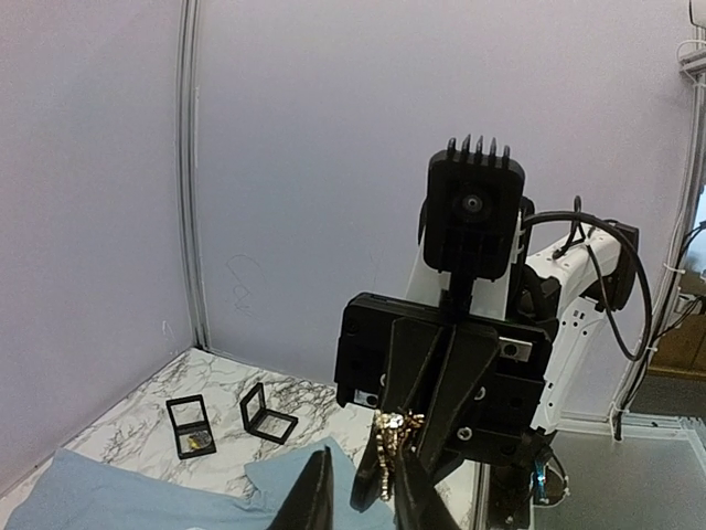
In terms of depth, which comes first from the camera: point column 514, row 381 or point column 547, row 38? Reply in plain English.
From the camera's viewpoint, the closer of point column 514, row 381 and point column 547, row 38 is point column 514, row 381.

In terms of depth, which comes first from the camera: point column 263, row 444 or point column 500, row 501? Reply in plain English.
From the camera's viewpoint, the closer of point column 263, row 444 and point column 500, row 501 is point column 500, row 501.

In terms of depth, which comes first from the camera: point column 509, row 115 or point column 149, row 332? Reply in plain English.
From the camera's viewpoint, the closer of point column 509, row 115 and point column 149, row 332 is point column 509, row 115.

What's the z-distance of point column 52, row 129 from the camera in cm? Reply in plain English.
Along the camera's viewing axis, point column 52, row 129 is 44 cm out.

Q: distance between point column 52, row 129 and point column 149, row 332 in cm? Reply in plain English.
The segment joining point column 52, row 129 and point column 149, row 332 has a length of 49 cm.

